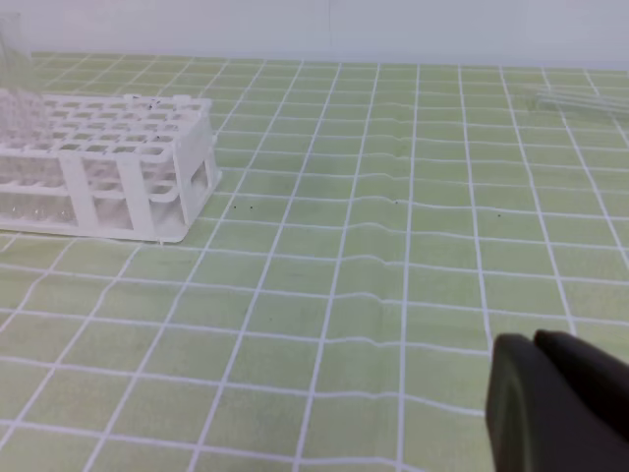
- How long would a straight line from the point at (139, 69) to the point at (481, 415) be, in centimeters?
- Around 61 cm.
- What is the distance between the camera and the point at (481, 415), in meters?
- I'd estimate 0.29 m.
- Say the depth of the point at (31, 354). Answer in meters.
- Roughly 0.34 m from the viewpoint.
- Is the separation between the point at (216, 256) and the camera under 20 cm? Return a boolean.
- False
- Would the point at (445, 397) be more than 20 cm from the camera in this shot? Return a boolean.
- True
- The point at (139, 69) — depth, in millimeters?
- Depth: 731 mm.
